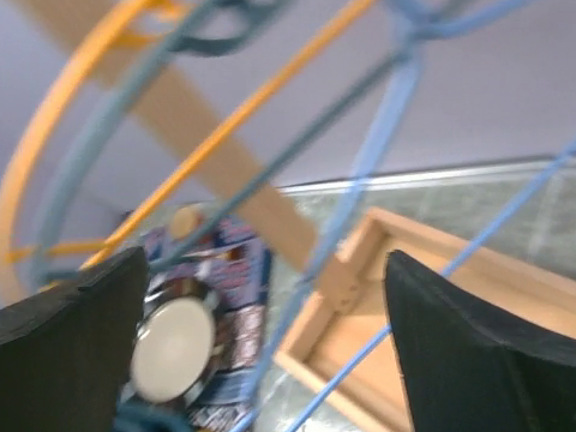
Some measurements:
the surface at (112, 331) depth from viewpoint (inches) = 4.8
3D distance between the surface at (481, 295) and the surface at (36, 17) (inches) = 20.1
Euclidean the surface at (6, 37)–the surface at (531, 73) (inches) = 25.1
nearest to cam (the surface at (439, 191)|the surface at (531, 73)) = surface at (531, 73)
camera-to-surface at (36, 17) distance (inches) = 10.5
